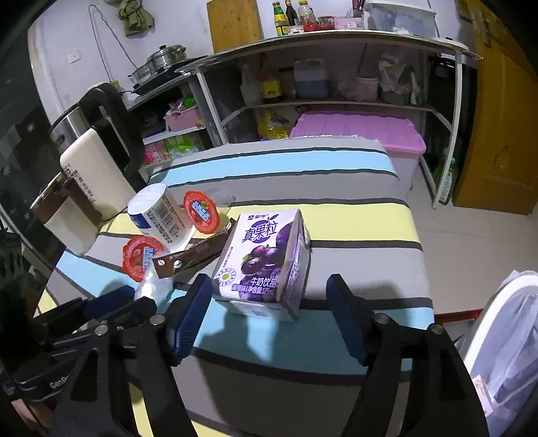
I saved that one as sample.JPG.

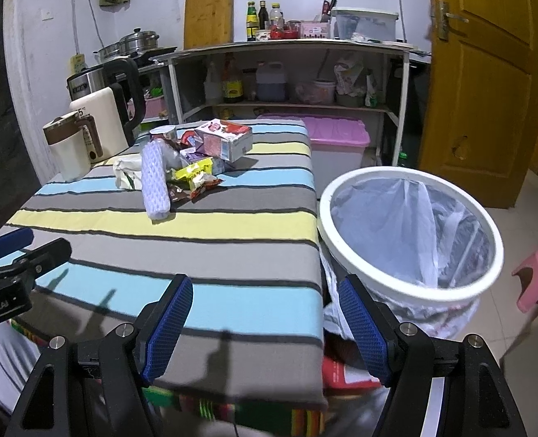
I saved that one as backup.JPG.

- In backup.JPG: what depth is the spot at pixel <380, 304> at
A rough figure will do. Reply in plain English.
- I'd say 88 mm.
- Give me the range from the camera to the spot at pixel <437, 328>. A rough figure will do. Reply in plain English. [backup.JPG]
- 192 mm, roughly.
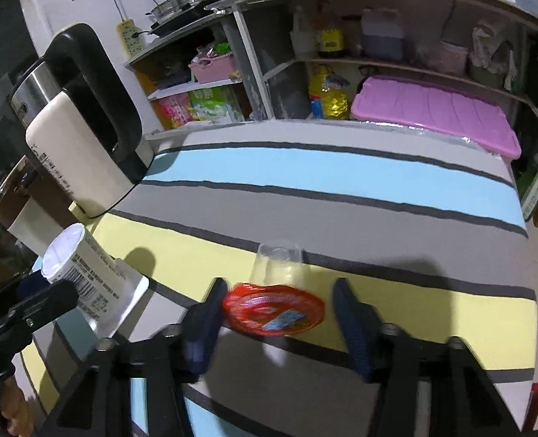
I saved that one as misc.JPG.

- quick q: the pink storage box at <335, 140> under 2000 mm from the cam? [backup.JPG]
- Yes
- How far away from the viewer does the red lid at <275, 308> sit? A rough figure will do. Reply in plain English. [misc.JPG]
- That's 99 mm.
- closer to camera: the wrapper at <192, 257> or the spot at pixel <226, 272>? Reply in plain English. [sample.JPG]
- The spot at pixel <226, 272> is closest.
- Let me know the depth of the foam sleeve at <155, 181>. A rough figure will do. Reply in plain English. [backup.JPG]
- Maybe 287 mm.
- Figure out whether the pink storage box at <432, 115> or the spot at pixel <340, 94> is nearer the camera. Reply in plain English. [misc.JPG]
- The pink storage box at <432, 115> is in front.
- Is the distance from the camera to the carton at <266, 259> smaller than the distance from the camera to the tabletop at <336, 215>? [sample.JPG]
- Yes
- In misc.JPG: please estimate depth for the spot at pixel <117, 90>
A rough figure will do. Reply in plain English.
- Looks like 167 mm.
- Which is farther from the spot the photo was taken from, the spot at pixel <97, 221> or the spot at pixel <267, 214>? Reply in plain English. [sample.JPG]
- The more distant is the spot at pixel <97, 221>.
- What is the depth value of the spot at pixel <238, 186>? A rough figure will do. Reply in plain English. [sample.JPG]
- Around 249 mm.
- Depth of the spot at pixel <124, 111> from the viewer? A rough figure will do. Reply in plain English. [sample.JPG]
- The spot at pixel <124, 111> sits about 213 mm away.
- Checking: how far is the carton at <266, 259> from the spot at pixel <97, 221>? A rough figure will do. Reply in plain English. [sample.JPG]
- It's about 302 mm.
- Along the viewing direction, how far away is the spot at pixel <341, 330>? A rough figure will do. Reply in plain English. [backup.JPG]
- It's 247 mm away.
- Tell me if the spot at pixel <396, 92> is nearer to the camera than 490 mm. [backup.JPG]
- No
